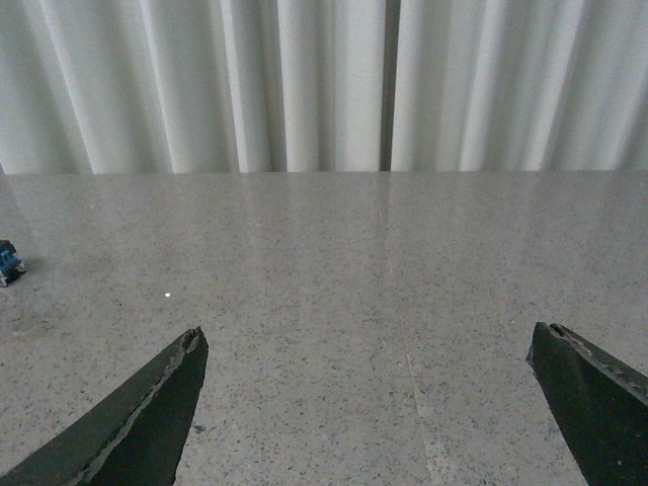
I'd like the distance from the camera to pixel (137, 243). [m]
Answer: 0.474 metres
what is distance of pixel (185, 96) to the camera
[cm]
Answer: 64.7 centimetres
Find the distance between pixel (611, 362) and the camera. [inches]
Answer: 3.2 inches
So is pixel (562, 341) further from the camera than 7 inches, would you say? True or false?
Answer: False
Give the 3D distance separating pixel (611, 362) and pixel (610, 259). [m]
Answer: 0.429 metres
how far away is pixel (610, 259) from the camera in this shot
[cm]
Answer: 42.9 centimetres
